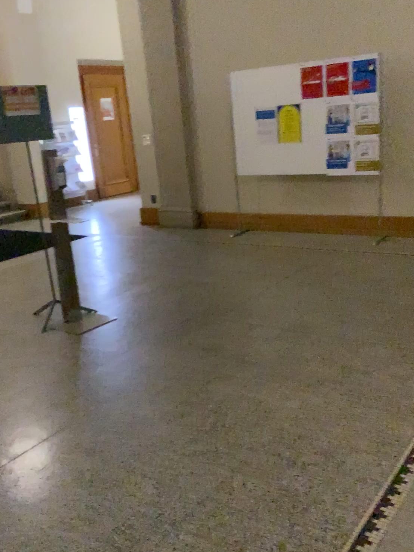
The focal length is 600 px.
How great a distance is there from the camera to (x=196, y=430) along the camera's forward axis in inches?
117

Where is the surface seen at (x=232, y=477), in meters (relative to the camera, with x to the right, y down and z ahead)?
(0.11, 0.87, 2.56)

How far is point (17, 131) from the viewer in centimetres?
447

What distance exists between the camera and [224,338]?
4144 mm

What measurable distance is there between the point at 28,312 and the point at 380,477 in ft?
11.3

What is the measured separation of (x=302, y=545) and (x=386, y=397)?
3.95 feet

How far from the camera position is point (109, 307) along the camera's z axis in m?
5.01

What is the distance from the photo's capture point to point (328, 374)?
345 cm

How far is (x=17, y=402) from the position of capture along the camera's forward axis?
11.4 feet

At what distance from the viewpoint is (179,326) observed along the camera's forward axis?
14.6ft

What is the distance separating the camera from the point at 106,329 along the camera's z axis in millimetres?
4515

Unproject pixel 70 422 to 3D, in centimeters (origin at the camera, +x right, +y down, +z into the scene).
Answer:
(-72, 77, 317)

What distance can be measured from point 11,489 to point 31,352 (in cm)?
167

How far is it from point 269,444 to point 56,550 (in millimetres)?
1047

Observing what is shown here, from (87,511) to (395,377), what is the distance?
5.96 feet

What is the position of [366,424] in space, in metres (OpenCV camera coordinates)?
(0.77, 0.72, 2.87)

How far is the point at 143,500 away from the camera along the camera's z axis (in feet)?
8.06
